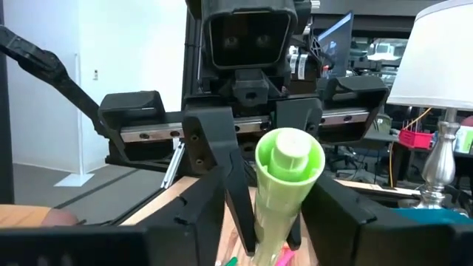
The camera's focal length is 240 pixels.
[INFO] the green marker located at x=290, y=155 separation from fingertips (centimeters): 5
